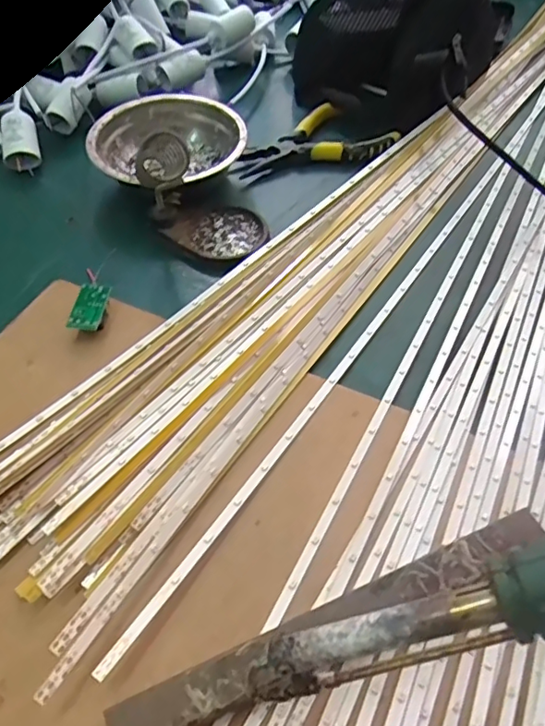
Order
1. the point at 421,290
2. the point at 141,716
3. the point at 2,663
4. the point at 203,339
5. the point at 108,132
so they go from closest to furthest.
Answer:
the point at 141,716, the point at 2,663, the point at 203,339, the point at 421,290, the point at 108,132

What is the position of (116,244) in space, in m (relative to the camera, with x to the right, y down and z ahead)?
(-0.118, -0.090, 0.423)

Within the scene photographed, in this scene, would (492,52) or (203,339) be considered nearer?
(203,339)

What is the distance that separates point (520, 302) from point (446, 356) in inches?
3.02

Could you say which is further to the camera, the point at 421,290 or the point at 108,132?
the point at 108,132

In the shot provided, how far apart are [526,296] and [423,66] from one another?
215 millimetres

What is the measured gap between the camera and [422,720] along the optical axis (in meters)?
0.24

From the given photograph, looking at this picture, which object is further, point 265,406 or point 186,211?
point 186,211

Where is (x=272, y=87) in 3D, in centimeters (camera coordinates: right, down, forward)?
(0.0, -28.7, 57.8)

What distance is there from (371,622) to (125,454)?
0.17m

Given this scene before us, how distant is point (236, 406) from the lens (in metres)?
0.33

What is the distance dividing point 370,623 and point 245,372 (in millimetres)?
182

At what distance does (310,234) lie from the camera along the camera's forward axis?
41.7 cm

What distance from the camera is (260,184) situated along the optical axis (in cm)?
47.8

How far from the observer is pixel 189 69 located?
0.53 meters

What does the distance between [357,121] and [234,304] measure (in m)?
0.25

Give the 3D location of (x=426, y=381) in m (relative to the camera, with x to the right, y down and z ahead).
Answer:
(0.097, 0.011, 0.353)

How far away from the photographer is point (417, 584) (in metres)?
0.26

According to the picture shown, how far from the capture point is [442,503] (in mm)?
303

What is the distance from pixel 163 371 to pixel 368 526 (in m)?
0.15

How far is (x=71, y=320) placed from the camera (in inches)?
14.37

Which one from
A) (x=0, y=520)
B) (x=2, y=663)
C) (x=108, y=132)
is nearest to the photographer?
(x=2, y=663)

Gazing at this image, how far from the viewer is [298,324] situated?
36.8 cm
